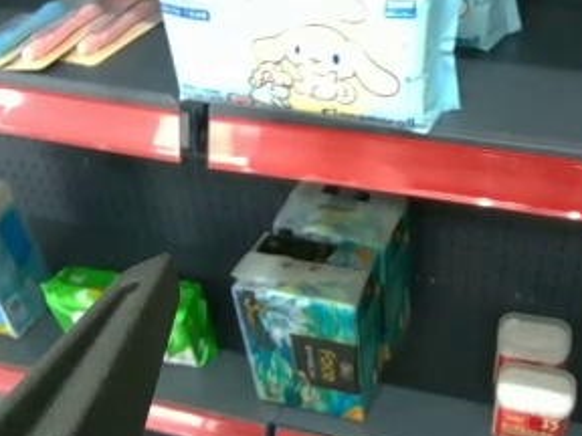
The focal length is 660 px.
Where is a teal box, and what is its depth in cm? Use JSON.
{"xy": [308, 291], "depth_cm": 65.4}
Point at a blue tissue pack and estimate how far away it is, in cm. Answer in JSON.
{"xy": [312, 29], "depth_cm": 43.6}
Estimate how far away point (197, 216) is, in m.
0.927
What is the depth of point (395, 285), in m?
0.773
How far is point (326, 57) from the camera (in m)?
0.445
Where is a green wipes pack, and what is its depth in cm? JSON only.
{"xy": [73, 291], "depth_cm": 77.2}
